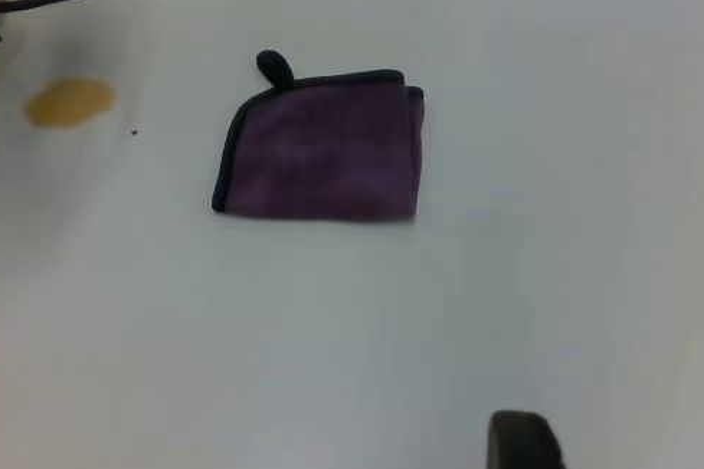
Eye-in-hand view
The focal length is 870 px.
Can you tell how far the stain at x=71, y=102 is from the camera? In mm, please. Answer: 609
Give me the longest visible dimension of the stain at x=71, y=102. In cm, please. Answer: 5.8
